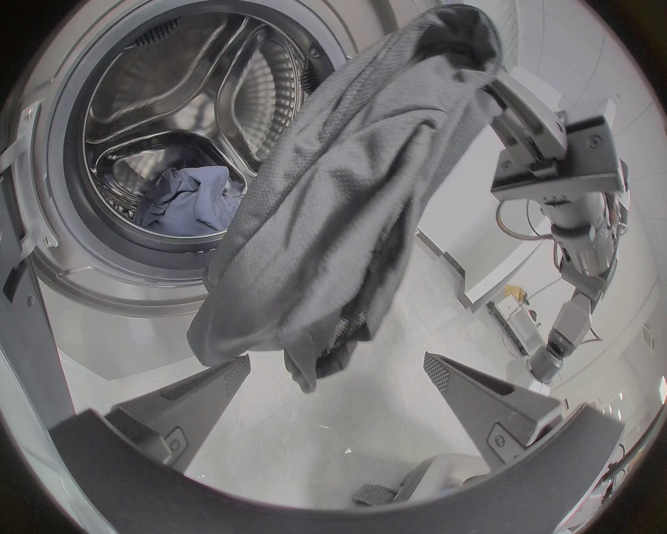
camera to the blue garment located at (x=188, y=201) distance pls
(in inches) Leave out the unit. 11
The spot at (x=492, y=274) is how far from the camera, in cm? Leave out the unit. 132
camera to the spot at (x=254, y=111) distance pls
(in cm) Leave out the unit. 32
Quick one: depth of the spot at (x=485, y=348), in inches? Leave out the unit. 48
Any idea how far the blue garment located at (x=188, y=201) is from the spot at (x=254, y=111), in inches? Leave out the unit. 10
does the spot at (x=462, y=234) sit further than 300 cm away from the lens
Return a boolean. False
